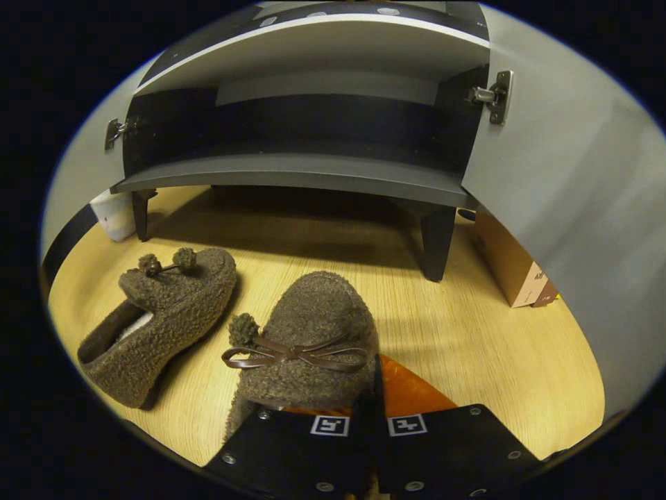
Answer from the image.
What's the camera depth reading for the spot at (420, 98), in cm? 29.4
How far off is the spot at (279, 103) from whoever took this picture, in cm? 33.0
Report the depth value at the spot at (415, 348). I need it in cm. 15.1
